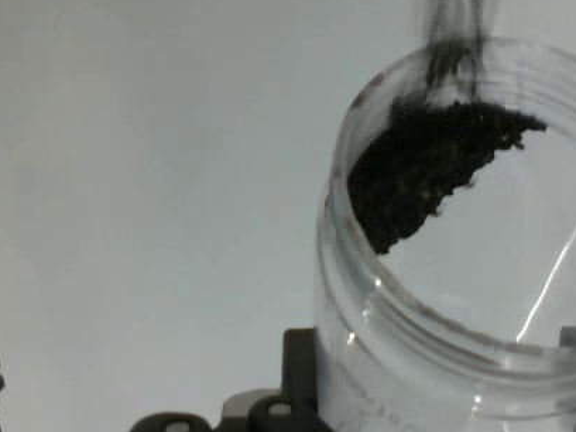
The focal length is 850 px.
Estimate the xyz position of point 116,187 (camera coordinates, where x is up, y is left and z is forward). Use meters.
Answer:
(0.032, 0.194, 0.976)

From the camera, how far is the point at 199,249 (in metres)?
0.973

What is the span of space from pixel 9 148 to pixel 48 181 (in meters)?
0.056

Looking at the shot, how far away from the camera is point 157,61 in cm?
96.8

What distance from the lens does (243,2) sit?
0.958 metres

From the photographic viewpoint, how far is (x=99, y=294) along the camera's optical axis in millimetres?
980

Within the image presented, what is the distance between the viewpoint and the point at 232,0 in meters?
0.959

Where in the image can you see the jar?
[525, 305]

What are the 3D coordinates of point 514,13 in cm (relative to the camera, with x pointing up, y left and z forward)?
(21.6, -24.1, 92.0)

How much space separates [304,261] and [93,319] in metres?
0.250

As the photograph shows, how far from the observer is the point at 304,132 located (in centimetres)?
96.1

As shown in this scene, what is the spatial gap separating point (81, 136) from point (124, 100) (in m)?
0.064

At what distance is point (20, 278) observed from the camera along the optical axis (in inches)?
38.77

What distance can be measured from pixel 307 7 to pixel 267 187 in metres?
0.201

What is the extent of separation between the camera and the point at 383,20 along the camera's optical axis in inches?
37.38
